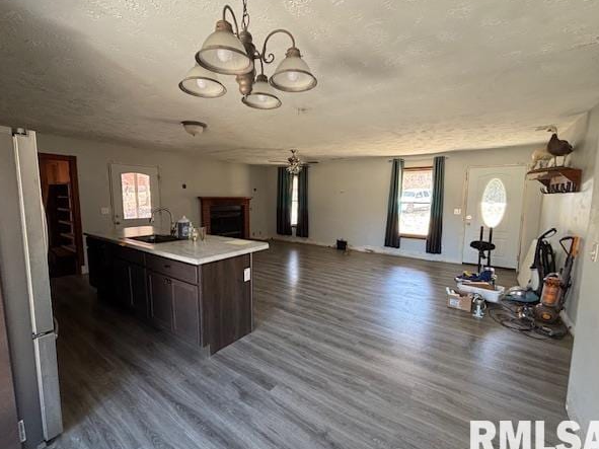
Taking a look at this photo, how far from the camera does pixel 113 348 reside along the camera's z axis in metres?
2.63

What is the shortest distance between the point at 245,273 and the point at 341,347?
1184mm

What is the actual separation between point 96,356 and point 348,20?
323 cm

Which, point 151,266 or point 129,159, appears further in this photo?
point 129,159

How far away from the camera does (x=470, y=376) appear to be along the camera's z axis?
2257 millimetres

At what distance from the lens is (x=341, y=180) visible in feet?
24.9

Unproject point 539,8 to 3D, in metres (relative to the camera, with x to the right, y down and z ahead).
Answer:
(1.21, -1.09, 1.43)

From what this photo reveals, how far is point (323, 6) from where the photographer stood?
4.71 feet

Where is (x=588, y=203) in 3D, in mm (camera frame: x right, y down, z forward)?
(2904, -211, 2813)

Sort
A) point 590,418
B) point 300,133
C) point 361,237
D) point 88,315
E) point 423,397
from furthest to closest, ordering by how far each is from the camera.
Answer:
point 361,237
point 300,133
point 88,315
point 423,397
point 590,418

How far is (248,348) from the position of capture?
2666 millimetres

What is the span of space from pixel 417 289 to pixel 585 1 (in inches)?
144

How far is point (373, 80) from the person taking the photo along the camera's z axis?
230 cm

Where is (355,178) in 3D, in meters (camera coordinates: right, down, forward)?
(1.46, -1.19, 7.35)

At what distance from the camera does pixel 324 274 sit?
205 inches

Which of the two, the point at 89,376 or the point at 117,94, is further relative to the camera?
the point at 117,94

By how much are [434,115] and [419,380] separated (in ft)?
9.05

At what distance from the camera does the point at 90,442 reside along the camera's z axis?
64.3 inches

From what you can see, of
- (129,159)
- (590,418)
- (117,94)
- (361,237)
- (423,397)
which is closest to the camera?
(590,418)

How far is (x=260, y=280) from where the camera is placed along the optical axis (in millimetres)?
4786

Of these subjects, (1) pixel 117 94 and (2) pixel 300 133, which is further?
(2) pixel 300 133

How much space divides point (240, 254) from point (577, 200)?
12.5 ft

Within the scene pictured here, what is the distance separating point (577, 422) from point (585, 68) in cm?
243
